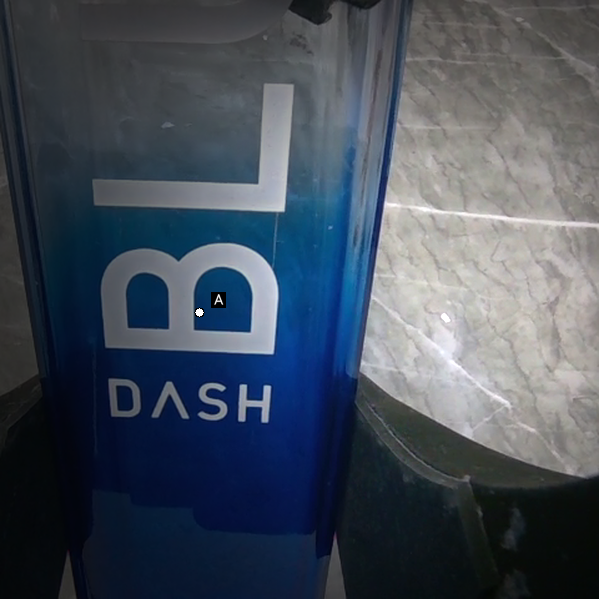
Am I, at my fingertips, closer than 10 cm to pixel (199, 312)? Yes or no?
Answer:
Yes.
